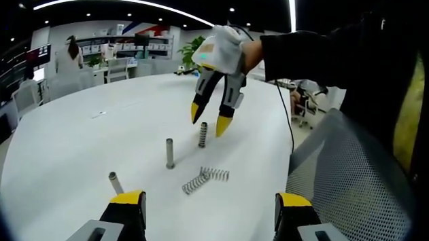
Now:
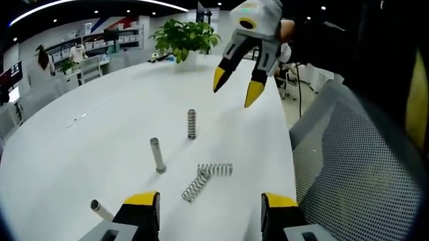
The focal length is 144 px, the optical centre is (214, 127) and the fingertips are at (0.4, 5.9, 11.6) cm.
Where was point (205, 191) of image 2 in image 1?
[203, 189]
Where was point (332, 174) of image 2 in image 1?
[321, 192]
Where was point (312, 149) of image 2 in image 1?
[308, 170]
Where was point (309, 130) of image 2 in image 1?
[309, 153]
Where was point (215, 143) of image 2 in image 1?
[221, 153]
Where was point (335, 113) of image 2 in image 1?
[329, 138]
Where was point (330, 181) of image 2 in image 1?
[319, 198]
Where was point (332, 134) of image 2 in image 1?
[325, 157]
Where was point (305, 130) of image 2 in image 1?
[306, 154]
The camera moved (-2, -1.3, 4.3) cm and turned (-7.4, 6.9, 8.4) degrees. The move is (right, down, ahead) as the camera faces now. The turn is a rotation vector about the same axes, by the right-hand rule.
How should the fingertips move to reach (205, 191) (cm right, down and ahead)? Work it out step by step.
Match in image 1: (203, 189)
Lens distortion: small
Without the rotation = (203, 189) rotated by (7.4, -6.9, -8.4) degrees = (194, 171)
Shift in y = 171 - 191 = -20 px
Pixels from centre = 171 - 127 = 44 px
Depth = (focal length * move down - pixels from centre * move ahead) / shift = (144 * (-1.3) - 44 * 4.3) / (-20) = (-187.2 - 189.2) / (-20) = -376.4 / (-20) = 18.8 cm
Right of the camera ≈ -1.2 cm
Down from the camera ≈ 9.0 cm
Offset = (right, down, depth) - fingertips = (-1.2, 9.0, 18.8) - (0.4, 5.9, 11.6) = (-1.6, 3.1, 7.2) cm
Between the fingers? no
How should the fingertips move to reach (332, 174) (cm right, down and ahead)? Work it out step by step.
Match in image 1: (321, 192)
Lens distortion: too large to triangulate
Estimated depth ≈ 15.6 cm
Right of the camera ≈ 18.1 cm
Down from the camera ≈ 7.1 cm
Offset = (right, down, depth) - fingertips = (18.1, 7.1, 15.6) - (0.4, 5.9, 11.6) = (17.7, 1.2, 4.0) cm
Between the fingers? no
